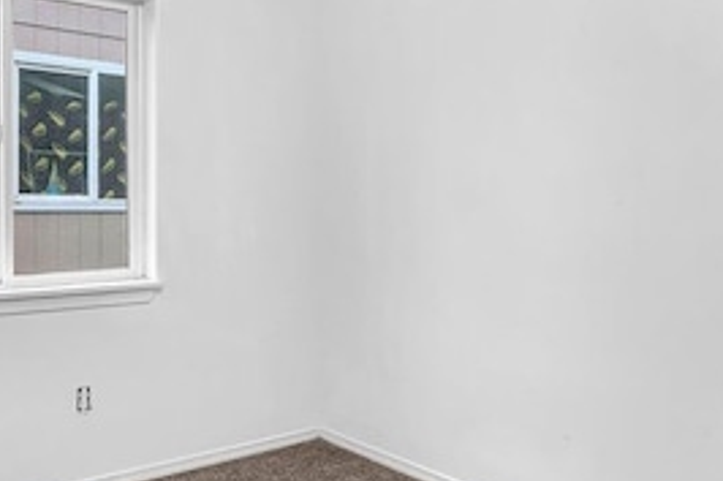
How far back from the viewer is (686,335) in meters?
2.57

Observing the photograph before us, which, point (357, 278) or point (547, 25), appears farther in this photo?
point (357, 278)

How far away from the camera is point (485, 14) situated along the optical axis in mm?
3186

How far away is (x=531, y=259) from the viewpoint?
9.99 feet

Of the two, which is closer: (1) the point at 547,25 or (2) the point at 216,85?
(1) the point at 547,25

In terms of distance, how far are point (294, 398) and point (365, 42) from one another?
181 cm

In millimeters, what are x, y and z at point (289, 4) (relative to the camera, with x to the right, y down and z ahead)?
(-377, -1206, 3902)

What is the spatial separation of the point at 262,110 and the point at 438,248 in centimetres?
114

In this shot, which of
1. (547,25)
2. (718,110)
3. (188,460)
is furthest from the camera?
(188,460)

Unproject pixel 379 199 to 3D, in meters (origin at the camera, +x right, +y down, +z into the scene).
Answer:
(0.07, -0.20, 3.70)

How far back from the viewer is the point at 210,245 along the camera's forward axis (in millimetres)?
3619

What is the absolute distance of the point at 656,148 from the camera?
104 inches

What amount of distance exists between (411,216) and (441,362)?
2.18 feet

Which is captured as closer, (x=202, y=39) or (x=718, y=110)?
(x=718, y=110)

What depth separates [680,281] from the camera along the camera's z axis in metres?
2.59

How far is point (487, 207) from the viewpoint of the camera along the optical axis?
3205 millimetres

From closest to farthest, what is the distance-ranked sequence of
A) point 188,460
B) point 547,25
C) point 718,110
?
point 718,110 → point 547,25 → point 188,460

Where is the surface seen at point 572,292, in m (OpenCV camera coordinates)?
(0.76, 0.19, 2.90)

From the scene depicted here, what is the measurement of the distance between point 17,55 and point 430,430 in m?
2.41

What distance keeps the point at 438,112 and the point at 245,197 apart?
40.3 inches

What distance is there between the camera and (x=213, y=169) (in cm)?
362

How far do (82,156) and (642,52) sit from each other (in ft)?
7.60

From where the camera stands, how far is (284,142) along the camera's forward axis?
388cm
